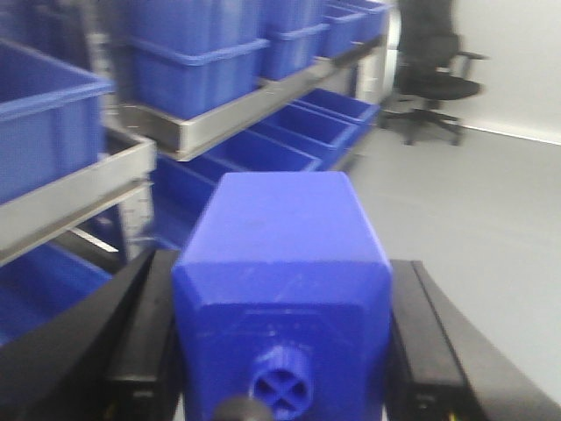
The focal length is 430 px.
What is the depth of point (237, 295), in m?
0.08
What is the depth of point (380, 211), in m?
2.18
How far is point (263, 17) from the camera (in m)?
1.30
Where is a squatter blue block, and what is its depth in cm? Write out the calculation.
Pixel: (283, 272)
Edges: (174, 296), (389, 296)
Apparent size = 389 - 174 = 215 px
Real size ≈ 4.2 cm
Distance from the camera = focal length · real size / apparent size = 430 · 4.2 / 215 = 8.4 cm
